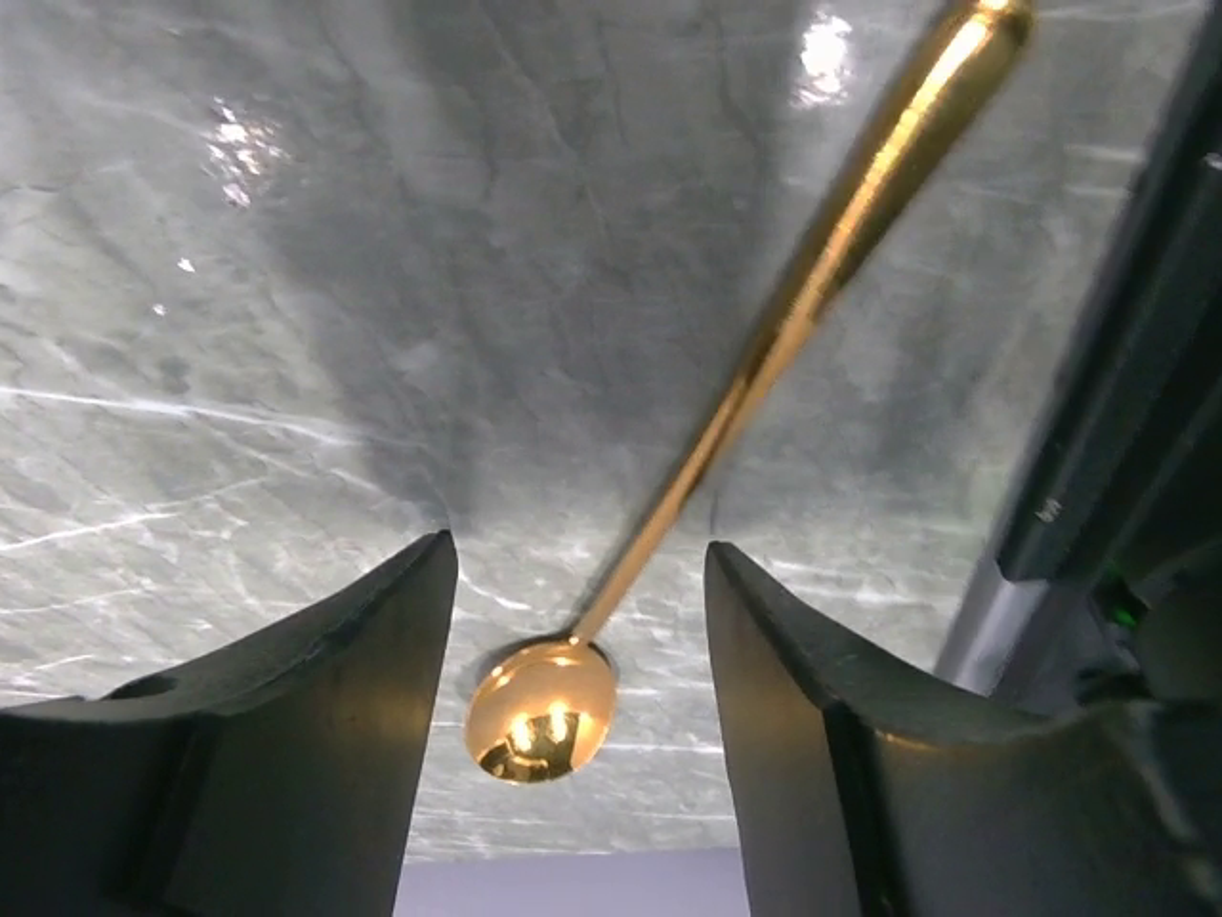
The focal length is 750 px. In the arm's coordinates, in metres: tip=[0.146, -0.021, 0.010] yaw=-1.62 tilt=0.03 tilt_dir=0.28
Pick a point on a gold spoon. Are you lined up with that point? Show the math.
Gold spoon: at (545, 705)
Going straight down, the gripper lands at: (580, 523)
Offset right in the image: about -0.012 m
Offset up in the image: about -0.066 m
Image right, in the arm's axes = (cos(yaw), sin(yaw)) = (cos(-1.62), sin(-1.62)) = (-0.049, -0.999)
Image up, in the arm's axes = (-sin(yaw), cos(yaw)) = (0.999, -0.049)
Move = offset right * image right + offset up * image up = -0.012 * (-0.049, -0.999) + (-0.066) * (0.999, -0.049) = (-0.065, 0.015) m
New position = tip + move = (0.146, -0.021) + (-0.065, 0.015) = (0.081, -0.006) m
Distance to move = sqrt((-0.065)^2 + 0.015^2) = 0.067 m
Lined up (within 0.02 m)? 0.067 >= 0.02, so no
